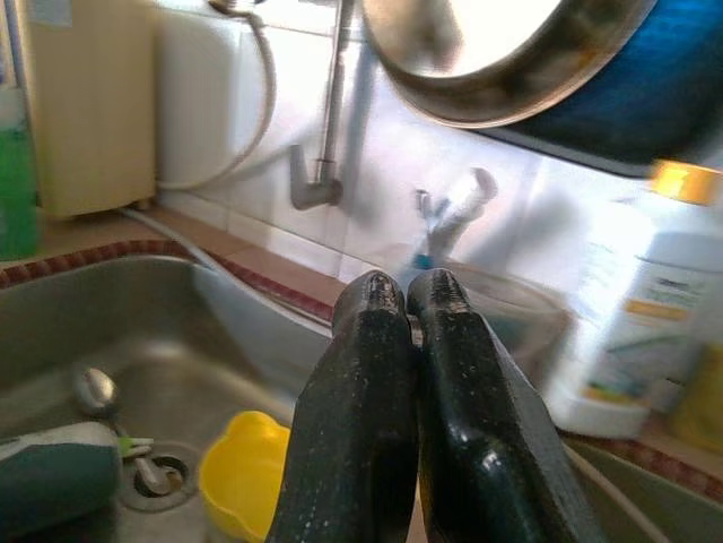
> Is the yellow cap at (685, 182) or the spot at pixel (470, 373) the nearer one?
I'd say the spot at pixel (470, 373).
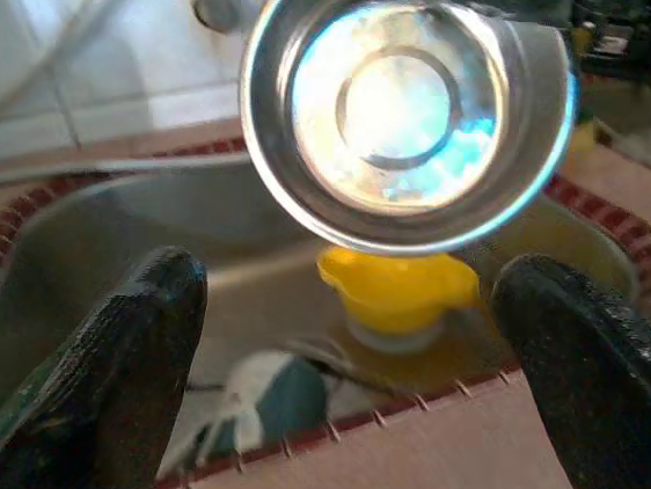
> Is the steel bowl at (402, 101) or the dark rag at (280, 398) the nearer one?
I'd say the steel bowl.
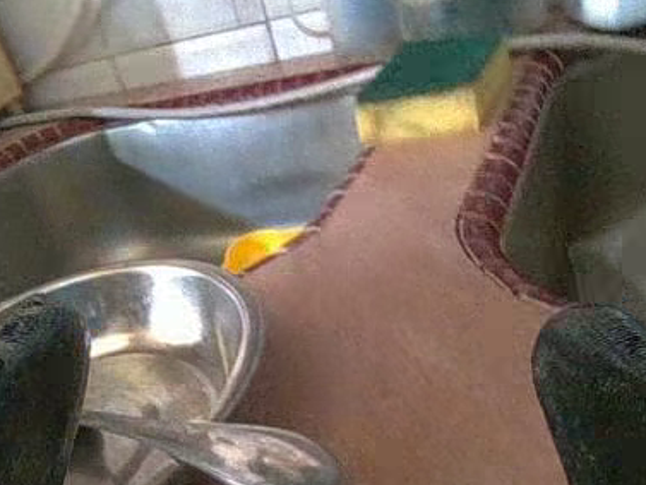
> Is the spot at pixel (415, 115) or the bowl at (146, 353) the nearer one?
I'd say the bowl at (146, 353).
